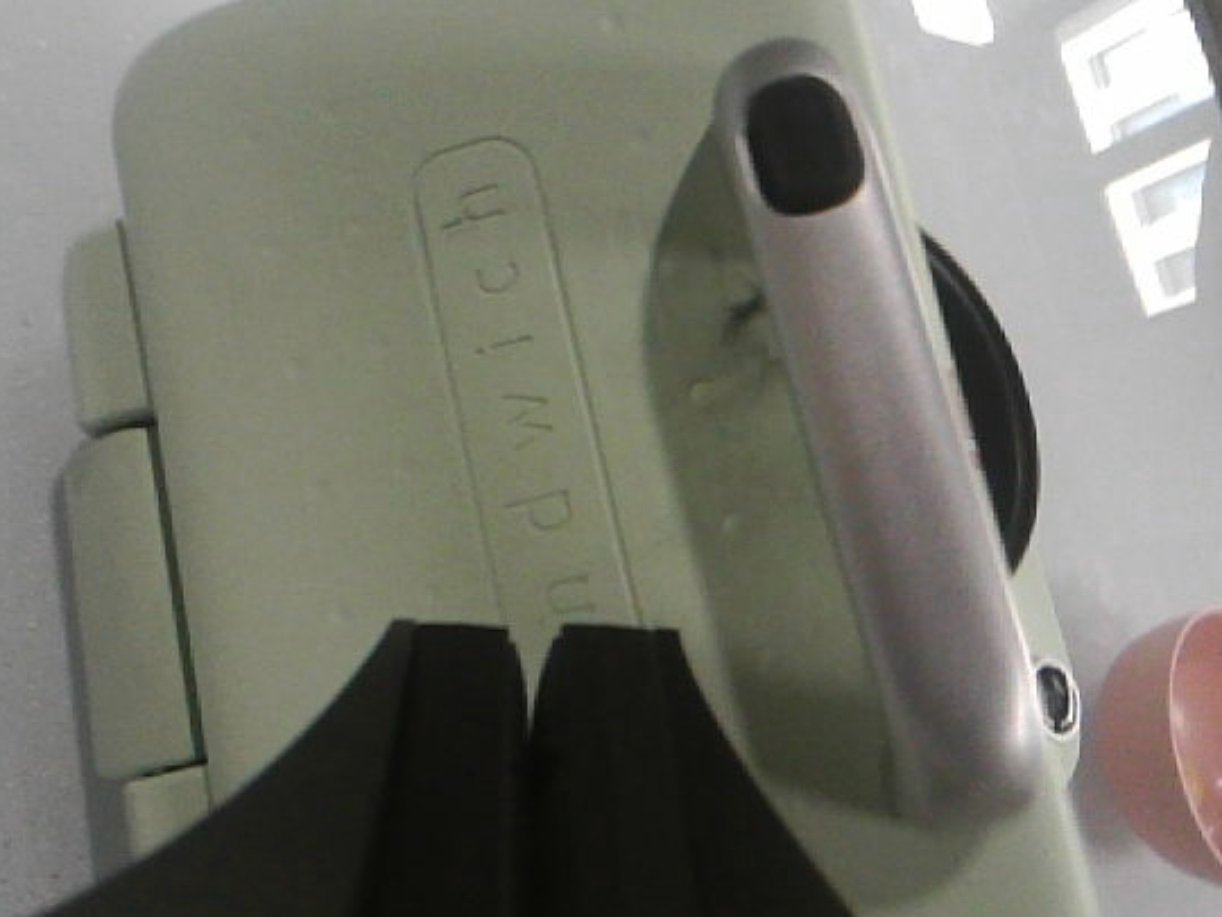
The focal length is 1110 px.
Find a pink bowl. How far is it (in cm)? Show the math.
Pixel: (1175, 775)
Endpoints: (1177, 621), (1177, 863)
Size in the image = 863 − 621 = 242 px
Actual size ≈ 10.8 cm
Depth = focal length × actual size / size in the image = 1110 × 10.8 / 242 = 49.5 cm
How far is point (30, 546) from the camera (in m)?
0.31
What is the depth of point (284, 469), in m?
0.18
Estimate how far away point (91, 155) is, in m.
0.35
